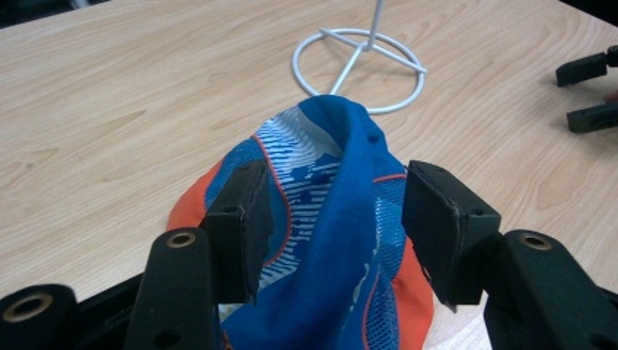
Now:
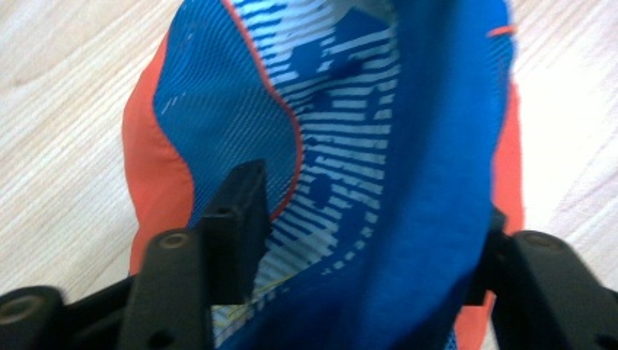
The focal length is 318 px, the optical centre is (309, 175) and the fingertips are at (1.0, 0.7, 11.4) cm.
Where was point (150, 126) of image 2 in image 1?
[199, 204]
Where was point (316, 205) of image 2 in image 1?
[295, 257]
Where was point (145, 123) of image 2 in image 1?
[195, 202]
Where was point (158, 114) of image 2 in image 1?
[206, 198]
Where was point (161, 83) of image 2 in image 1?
[213, 182]
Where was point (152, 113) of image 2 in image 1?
[203, 196]
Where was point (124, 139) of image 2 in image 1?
[174, 213]
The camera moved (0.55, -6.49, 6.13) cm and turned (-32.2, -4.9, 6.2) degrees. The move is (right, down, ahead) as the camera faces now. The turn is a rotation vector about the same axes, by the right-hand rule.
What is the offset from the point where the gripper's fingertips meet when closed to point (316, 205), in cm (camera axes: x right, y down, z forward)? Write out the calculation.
In image 1: (295, 257)
Lens distortion: small
Corrected for the turn = (295, 257) rotated by (32.2, 4.9, -6.2) degrees = (322, 73)
Disparity in y = 73 - 205 = -132 px
Pixels from centre = 73 - 175 = -102 px
Depth = (focal length × move down - pixels from centre × move ahead) / disparity = (318 × (-6.49) - (-102) × 6.13) / (-132) = (-2063.82 - (-625.26)) / (-132) = -1438.56 / (-132) = 10.9 cm
Right of the camera = (x - centre x) × depth / focal length = (316 - 309) × 10.9 / 318 = 0.2 cm
Down from the camera = (y - centre y) × depth / focal length = (205 - 175) × 10.9 / 318 = 1.0 cm
Offset = (right, down, depth) - fingertips = (0.2, 1.0, 10.9) - (1.0, 0.7, 11.4) = (-0.8, 0.3, -0.5) cm
Would the fingertips close on that exact spot? yes
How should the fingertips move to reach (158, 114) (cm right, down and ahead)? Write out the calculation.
In image 1: (206, 198)
Lens distortion: small
Corrected for the turn = (206, 198) rotated by (32.2, 4.9, -6.2) degrees = (219, 19)
Disparity in y = 19 - 114 = -95 px
Pixels from centre = 19 - 175 = -156 px
Depth = (focal length × move down - pixels from centre × move ahead) / disparity = (318 × (-6.49) - (-156) × 6.13) / (-95) = (-2063.82 - (-956.28)) / (-95) = -1107.54 / (-95) = 11.7 cm
Right of the camera = (x - centre x) × depth / focal length = (158 - 309) × 11.7 / 318 = -5.6 cm
Down from the camera = (y - centre y) × depth / focal length = (114 - 175) × 11.7 / 318 = -2.2 cm
Offset = (right, down, depth) - fingertips = (-5.6, -2.2, 11.7) - (1.0, 0.7, 11.4) = (-6.6, -2.9, 0.3) cm
Would the fingertips close on that exact spot? no
